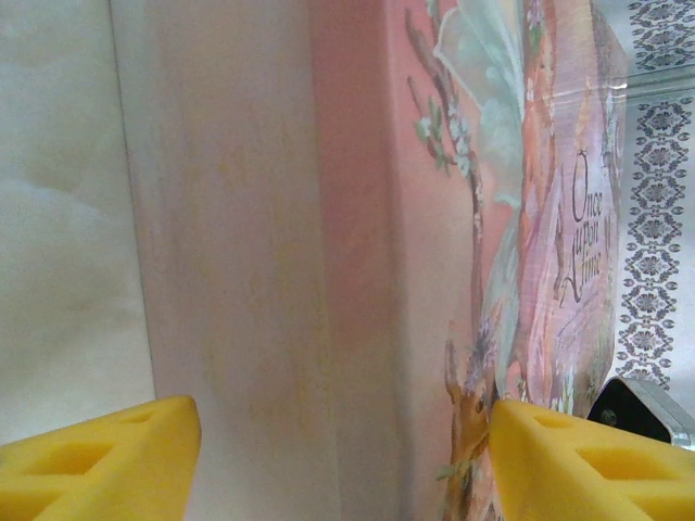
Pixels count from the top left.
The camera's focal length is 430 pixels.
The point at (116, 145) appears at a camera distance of 11 centimetres.
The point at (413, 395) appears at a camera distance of 7 centimetres.
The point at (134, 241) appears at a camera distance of 12 centimetres.
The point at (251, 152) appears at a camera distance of 9 centimetres.
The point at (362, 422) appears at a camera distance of 7 centimetres.
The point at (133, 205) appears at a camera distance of 12 centimetres.
